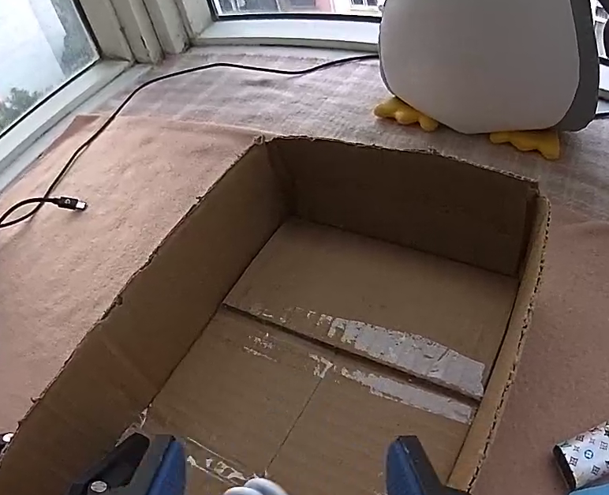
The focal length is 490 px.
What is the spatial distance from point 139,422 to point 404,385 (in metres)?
0.138

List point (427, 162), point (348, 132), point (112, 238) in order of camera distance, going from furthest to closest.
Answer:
point (348, 132) > point (112, 238) > point (427, 162)

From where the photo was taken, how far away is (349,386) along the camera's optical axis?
229 millimetres

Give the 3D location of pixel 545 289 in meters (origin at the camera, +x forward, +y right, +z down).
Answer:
(0.252, 0.136, 0.020)

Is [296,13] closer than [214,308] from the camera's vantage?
No

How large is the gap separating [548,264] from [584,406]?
0.298 ft

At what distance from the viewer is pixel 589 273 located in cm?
25.4

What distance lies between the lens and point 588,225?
0.278m

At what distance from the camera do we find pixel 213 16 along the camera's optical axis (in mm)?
593

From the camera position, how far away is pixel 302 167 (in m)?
0.289

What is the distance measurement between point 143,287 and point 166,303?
19 millimetres

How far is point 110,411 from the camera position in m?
0.219

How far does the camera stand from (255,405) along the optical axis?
9.14 inches

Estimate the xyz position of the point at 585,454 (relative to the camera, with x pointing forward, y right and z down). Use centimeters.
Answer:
(17.7, 12.7, 8.6)

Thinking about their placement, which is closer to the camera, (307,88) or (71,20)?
(307,88)

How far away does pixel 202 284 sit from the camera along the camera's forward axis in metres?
0.265

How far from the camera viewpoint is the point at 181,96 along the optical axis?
50.2 centimetres

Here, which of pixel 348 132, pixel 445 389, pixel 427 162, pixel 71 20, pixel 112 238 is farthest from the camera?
pixel 71 20

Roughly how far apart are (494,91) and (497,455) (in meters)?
0.248

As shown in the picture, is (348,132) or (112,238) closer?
(112,238)

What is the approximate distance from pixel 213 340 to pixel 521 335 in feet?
0.543

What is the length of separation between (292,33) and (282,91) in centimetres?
11.4

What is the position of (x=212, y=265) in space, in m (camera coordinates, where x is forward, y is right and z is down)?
(0.270, -0.051, 0.010)
